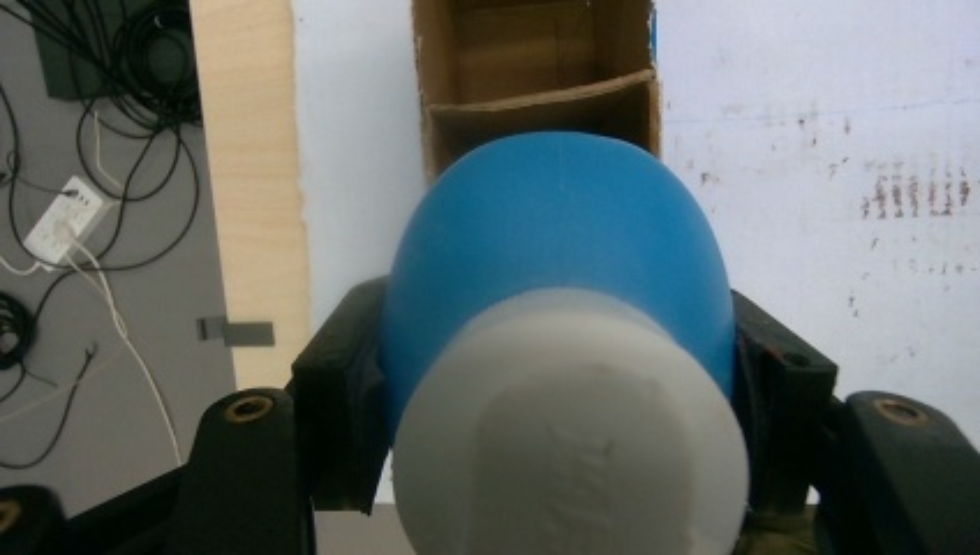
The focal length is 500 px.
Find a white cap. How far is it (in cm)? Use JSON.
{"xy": [569, 447], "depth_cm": 5.4}
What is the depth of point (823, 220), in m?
0.364
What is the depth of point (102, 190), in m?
1.118
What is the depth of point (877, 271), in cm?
36.7
